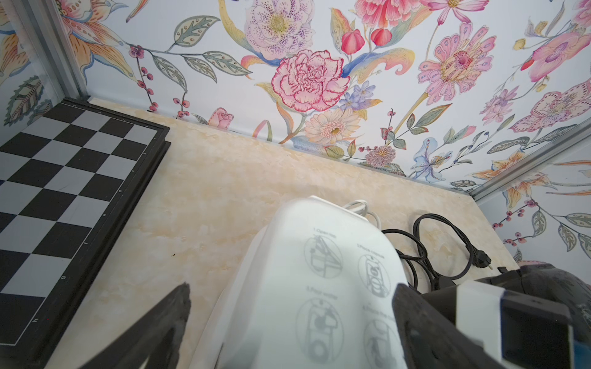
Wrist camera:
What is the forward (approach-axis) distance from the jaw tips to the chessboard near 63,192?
16.1 cm
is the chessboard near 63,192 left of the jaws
yep
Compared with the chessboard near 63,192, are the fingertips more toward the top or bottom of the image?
bottom
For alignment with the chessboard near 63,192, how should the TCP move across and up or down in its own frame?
left by 28.5 cm, then down by 4.1 cm
